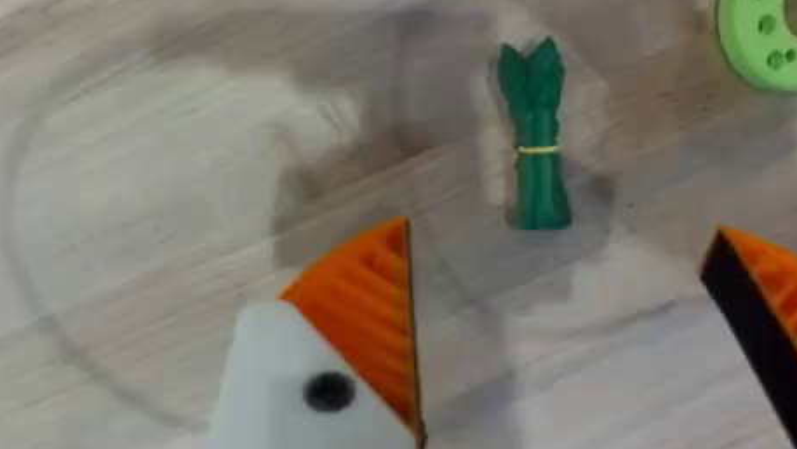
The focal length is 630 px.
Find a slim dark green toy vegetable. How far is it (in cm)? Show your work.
Pixel: (531, 75)
Edges: (530, 55), (537, 229)
Apparent size = √((537 − 530)² + (229 − 55)²) = 174 px
Real size ≈ 9.3 cm
Depth = focal length × real size / apparent size = 630 × 9.3 / 174 = 33.7 cm
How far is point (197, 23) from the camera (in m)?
0.33
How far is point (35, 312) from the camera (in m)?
0.33
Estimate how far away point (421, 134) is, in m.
0.34
